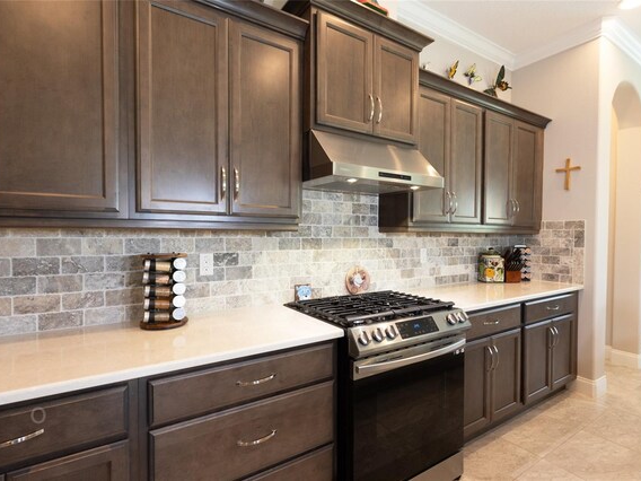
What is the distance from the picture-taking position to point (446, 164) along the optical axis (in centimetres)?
263

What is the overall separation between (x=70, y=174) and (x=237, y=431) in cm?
118

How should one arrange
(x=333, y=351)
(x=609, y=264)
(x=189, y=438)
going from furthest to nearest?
(x=609, y=264) → (x=333, y=351) → (x=189, y=438)

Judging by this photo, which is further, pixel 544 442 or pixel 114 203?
pixel 544 442

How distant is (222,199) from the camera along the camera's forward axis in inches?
67.9

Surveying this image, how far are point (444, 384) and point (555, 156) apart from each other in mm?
2587

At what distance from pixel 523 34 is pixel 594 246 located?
2001mm

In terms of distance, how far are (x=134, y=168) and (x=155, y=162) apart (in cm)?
9

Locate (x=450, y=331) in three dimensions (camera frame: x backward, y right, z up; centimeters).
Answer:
(-195, 72, -50)

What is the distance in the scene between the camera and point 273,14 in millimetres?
1813

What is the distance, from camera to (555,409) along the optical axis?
2.83m

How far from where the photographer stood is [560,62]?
10.8 ft

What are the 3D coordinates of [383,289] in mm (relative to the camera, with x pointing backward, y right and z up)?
(-2681, 472, -369)

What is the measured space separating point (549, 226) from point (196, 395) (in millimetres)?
3391

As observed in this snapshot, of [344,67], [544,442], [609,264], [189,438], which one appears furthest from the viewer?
[609,264]

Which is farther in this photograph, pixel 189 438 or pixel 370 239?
pixel 370 239

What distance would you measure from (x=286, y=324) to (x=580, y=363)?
289 cm

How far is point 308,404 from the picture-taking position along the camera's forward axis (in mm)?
1581

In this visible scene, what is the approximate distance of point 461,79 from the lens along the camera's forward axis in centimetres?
321

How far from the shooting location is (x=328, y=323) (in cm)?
177

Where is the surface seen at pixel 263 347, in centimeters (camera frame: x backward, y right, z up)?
(-144, -23, -43)

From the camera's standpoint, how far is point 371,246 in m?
2.62
